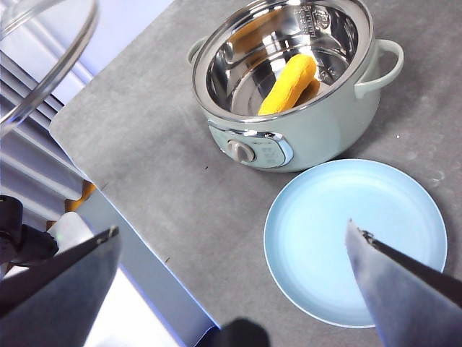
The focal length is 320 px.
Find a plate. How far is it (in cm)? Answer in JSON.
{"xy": [387, 204], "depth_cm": 39.9}
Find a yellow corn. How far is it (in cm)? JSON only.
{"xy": [297, 74], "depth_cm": 45.2}
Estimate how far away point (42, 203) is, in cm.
153.0
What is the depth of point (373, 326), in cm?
32.9
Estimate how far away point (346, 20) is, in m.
0.42
